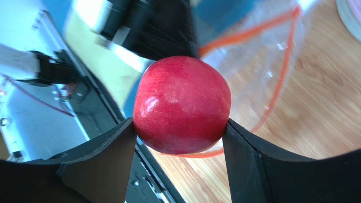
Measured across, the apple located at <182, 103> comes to 6.7 centimeters.
